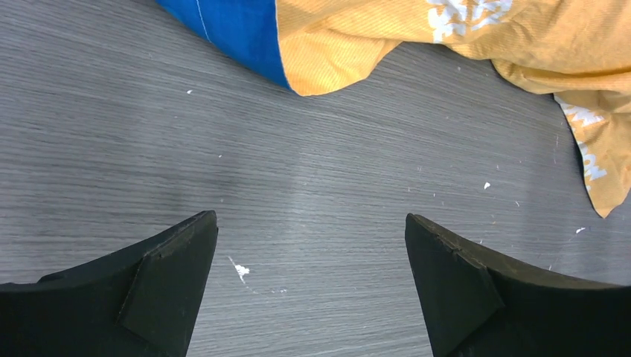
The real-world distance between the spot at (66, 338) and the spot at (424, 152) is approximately 29.4 cm.
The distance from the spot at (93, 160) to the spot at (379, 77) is 21.9 cm.
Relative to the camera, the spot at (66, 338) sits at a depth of 6.1 cm.
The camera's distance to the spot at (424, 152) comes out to 30.6 cm.
